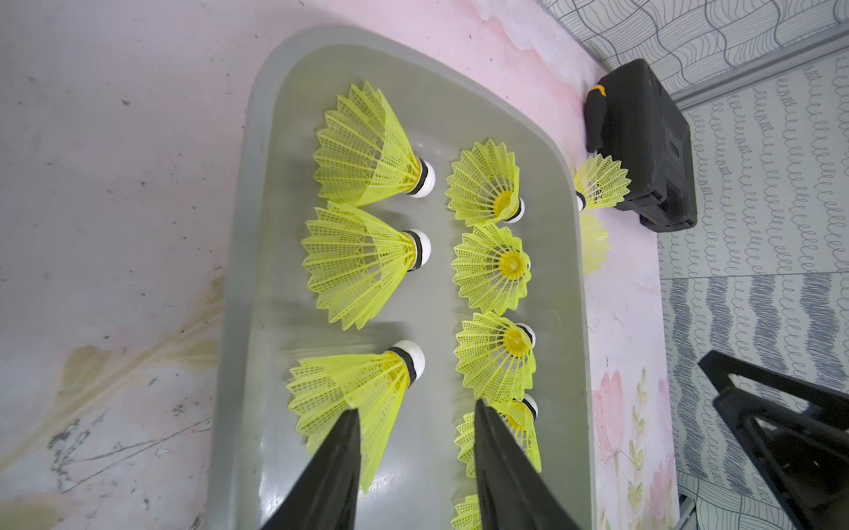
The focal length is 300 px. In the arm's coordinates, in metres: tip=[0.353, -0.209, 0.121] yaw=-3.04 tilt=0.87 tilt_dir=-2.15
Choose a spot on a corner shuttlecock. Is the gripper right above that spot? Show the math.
Corner shuttlecock: pixel (337, 383)
Spot straight below the gripper: (326, 381)
Offset right in the image ≈ 0.004 m
Offset up in the image ≈ -0.001 m
Image right, in the arm's axes = (cos(yaw), sin(yaw)) = (cos(-3.04), sin(-3.04)) = (-0.995, -0.101)
Image up, in the arm's axes = (-sin(yaw), cos(yaw)) = (0.101, -0.995)
Move = offset right × image right + offset up × image up = 0.004 × (-0.995, -0.101) + (-0.001) × (0.101, -0.995) = (-0.004, 0.001) m
New position = tip + move = (0.353, -0.209) + (-0.004, 0.001) = (0.349, -0.208) m
Length of the move = √((-0.004)² + 0.001²) = 0.004 m
Lined up (within 0.02 m)? 0.004 < 0.02, so yes
